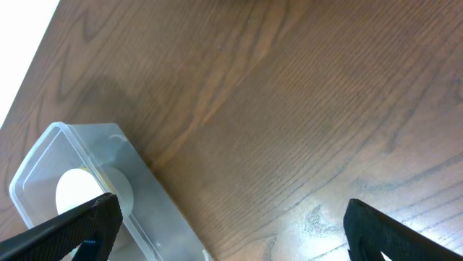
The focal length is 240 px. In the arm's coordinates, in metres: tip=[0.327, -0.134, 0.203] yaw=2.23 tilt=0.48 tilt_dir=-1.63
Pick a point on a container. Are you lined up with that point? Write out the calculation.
Container: pixel (68, 154)
Spot straight below the gripper: (292, 138)
Gap right in the picture ≈ -0.343 m
Gap up in the picture ≈ -0.039 m
Picture right, in the arm's axes = (cos(yaw), sin(yaw)) = (cos(2.23), sin(2.23)) = (-0.612, 0.790)
Picture up, in the arm's axes = (-sin(yaw), cos(yaw)) = (-0.790, -0.612)
Move = gap right × picture right + gap up × picture up = -0.343 × (-0.612, 0.790) + (-0.039) × (-0.790, -0.612) = (0.241, -0.247) m
New position = tip + move = (0.327, -0.134) + (0.241, -0.247) = (0.568, -0.381) m
Length of the move = √(0.241² + (-0.247)²) = 0.345 m
Lined up (within 0.02 m)? 0.345 ≥ 0.02, so no
